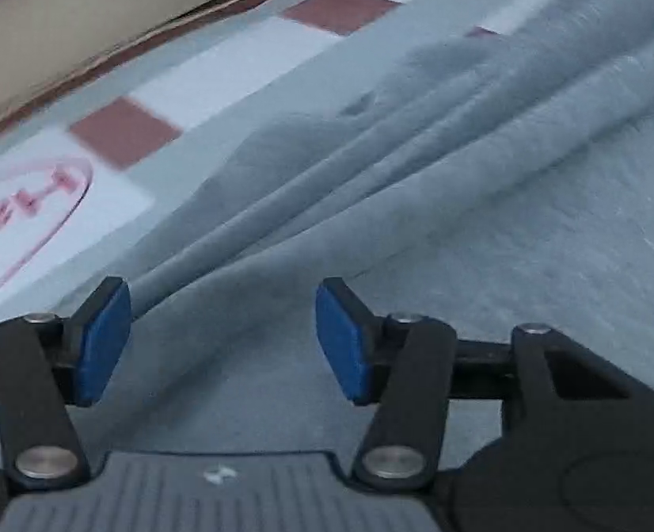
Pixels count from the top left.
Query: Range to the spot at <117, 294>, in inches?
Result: 5.0 in
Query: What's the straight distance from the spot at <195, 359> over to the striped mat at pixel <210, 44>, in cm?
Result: 27.5 cm
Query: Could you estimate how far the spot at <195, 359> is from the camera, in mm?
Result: 174 mm
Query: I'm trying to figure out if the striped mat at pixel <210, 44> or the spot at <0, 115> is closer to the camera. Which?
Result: The spot at <0, 115>
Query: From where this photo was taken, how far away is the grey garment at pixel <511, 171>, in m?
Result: 0.198 m
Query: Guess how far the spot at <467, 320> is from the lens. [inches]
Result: 7.2 in
